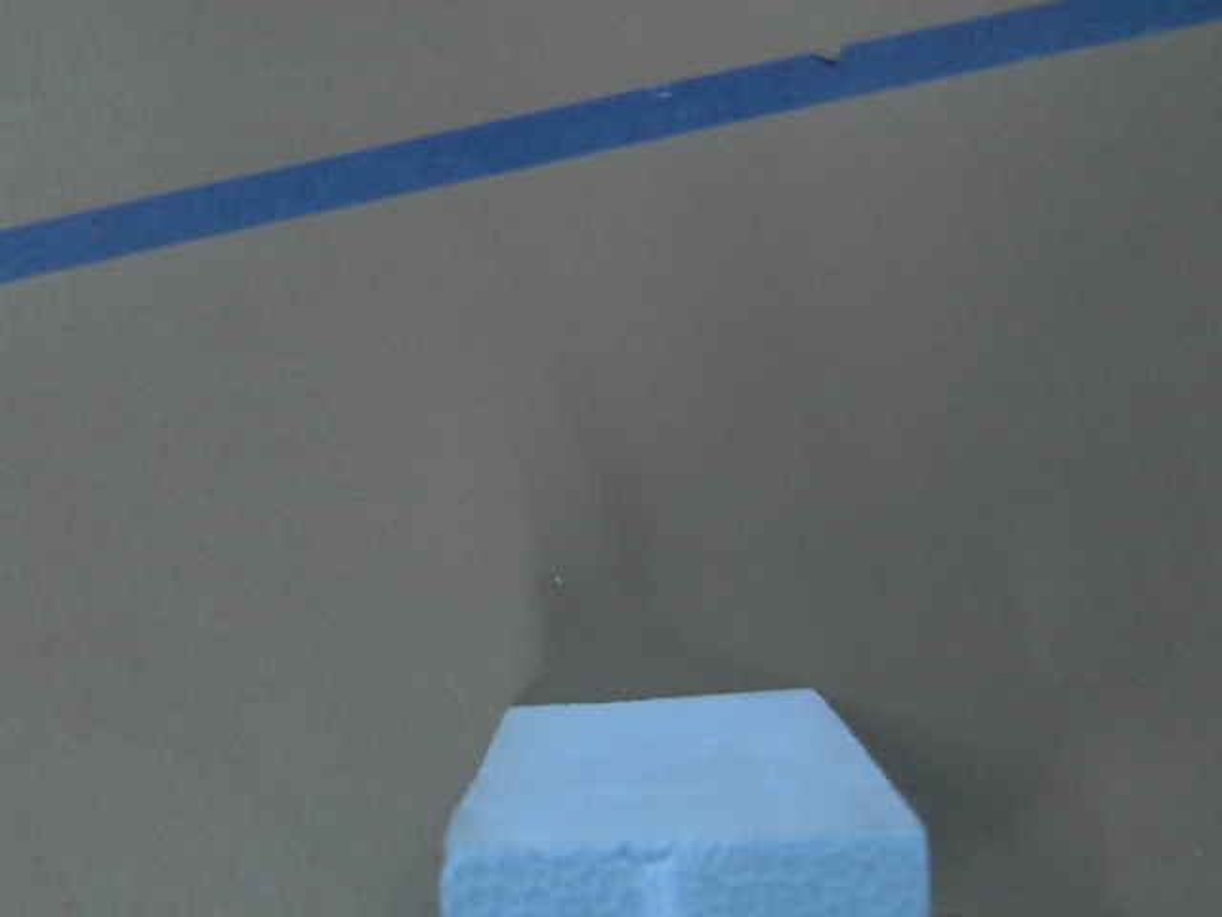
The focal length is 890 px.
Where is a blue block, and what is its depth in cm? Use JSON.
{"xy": [722, 803], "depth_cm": 11.8}
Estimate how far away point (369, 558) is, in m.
0.173
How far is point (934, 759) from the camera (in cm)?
17.0
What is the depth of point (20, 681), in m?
0.175
